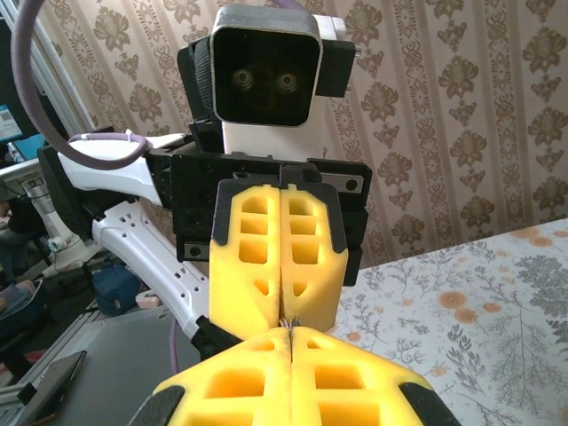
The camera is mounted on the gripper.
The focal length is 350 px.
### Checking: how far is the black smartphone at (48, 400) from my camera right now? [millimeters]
612

